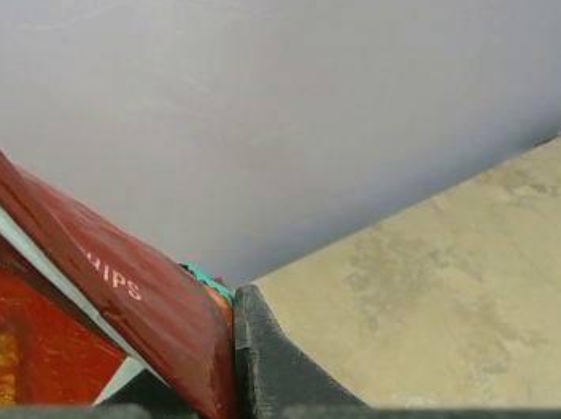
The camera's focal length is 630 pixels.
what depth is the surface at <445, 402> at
approximately 48.0 centimetres
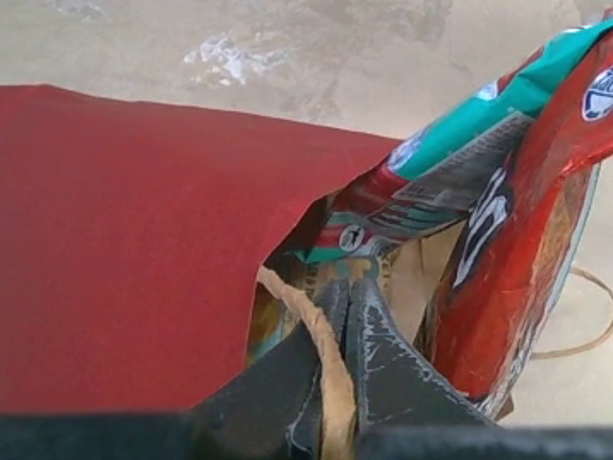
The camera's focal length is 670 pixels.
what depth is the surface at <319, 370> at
approximately 9.4 centimetres
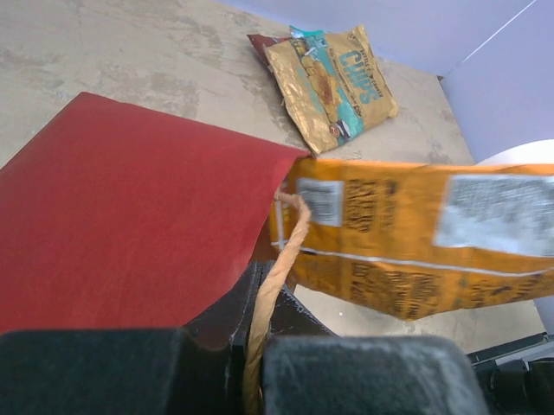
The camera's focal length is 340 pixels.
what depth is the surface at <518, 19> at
approximately 83.1 centimetres
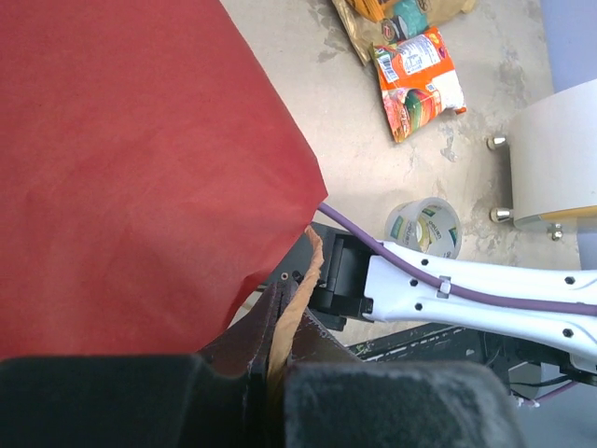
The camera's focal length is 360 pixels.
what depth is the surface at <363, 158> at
approximately 48.6 centimetres
